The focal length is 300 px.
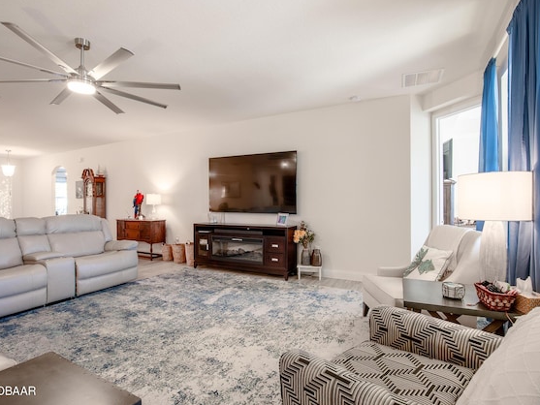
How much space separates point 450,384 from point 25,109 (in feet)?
19.7

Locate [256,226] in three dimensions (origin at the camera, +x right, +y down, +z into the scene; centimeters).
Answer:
(-22, 38, 473)

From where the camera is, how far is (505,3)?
225 cm

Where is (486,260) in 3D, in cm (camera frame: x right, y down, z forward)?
(139, 37, 193)

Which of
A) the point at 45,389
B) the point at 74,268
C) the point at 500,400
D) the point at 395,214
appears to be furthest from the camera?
the point at 395,214

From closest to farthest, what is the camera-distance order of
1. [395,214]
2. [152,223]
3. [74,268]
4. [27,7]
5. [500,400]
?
[500,400] < [27,7] < [74,268] < [395,214] < [152,223]

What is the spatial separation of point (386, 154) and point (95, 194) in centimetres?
647

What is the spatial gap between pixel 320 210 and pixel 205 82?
246cm

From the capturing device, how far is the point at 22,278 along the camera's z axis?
3.02m

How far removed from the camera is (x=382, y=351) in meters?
1.44

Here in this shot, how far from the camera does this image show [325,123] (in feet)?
15.1

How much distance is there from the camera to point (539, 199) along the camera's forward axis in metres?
1.68

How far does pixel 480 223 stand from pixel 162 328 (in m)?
3.08

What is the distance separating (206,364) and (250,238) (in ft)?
8.94

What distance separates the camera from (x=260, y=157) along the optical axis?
4.99 meters

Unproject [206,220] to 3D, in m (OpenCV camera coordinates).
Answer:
(-1.23, 0.35, 5.80)

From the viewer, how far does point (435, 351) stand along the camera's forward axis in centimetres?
135

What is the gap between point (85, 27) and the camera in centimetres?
244

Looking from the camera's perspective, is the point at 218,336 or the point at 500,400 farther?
the point at 218,336

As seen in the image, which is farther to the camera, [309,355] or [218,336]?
[218,336]

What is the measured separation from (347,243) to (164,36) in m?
3.48

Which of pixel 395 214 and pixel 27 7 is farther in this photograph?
pixel 395 214

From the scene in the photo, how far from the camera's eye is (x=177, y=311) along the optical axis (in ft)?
10.2
